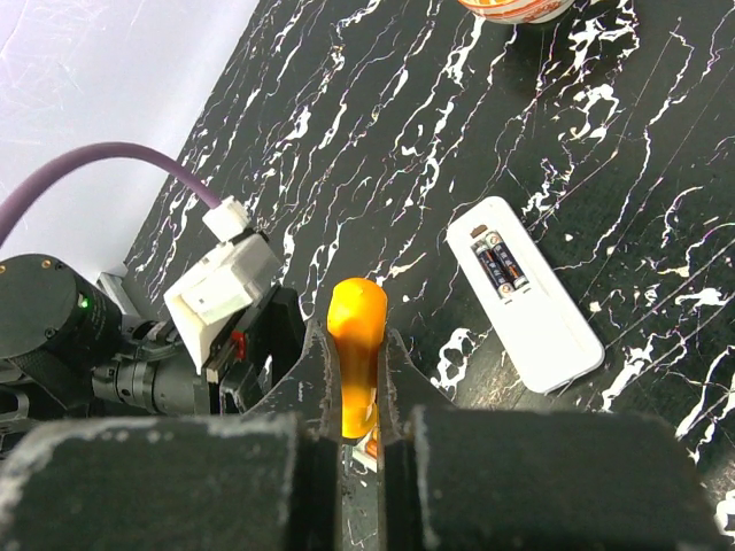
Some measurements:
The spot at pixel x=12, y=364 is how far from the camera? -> I'd say 22.8cm.
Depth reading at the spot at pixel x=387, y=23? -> About 45.3cm from the camera.
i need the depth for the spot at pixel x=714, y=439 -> It's about 22.1cm away.
